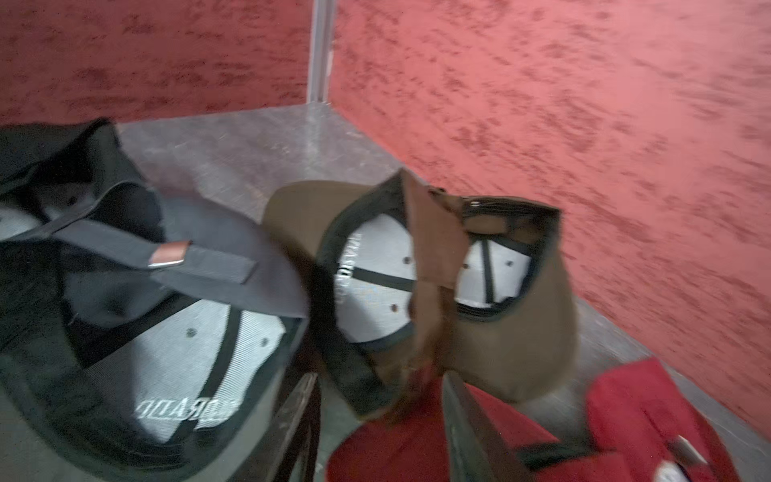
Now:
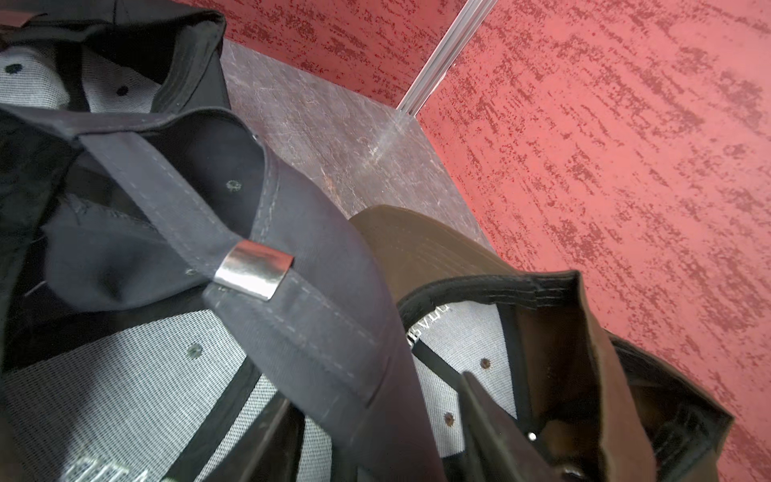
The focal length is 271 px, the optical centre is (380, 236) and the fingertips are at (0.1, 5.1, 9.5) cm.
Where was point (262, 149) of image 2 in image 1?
[154, 192]
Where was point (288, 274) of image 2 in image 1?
[189, 248]
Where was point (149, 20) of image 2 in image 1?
[63, 145]
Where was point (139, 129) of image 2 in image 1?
[83, 215]
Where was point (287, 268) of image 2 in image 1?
[188, 246]
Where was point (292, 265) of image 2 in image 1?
[191, 243]
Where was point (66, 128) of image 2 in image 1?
[43, 234]
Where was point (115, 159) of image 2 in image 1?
[76, 237]
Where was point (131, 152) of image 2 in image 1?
[83, 229]
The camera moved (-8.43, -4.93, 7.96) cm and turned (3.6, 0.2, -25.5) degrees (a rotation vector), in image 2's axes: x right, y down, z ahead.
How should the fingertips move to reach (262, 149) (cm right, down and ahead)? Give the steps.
Match in image 1: (154, 192)
Lens distortion: small
Without the rotation = (154, 192) rotated by (-3.6, -0.2, 25.5) degrees = (193, 117)
Parallax in x = 193 - 262 = -69 px
Pixels from centre = 193 - 380 = -187 px
Depth = (focal length * move right - pixels from centre * move ahead) / parallax = (271 * (-8.43) - (-187) * 7.96) / (-69) = (-2284.53 - (-1488.52)) / (-69) = -796.01 / (-69) = 11.5 cm
Right of the camera ≈ -5.0 cm
Down from the camera ≈ -3.4 cm
Offset = (right, down, depth) - fingertips = (-5.0, -3.4, 11.5) - (0.1, 5.1, 9.5) = (-5.1, -8.5, 2.0) cm
Between the fingers? no
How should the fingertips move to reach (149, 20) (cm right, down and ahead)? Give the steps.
Match in image 1: (63, 145)
Lens distortion: small, but non-square pixels can throw off triangulation
Depth by eye ≈ 18.1 cm
Right of the camera ≈ -15.5 cm
Down from the camera ≈ -13.5 cm
Offset = (right, down, depth) - fingertips = (-15.5, -13.5, 18.1) - (0.1, 5.1, 9.5) = (-15.6, -18.6, 8.6) cm
Between the fingers? no
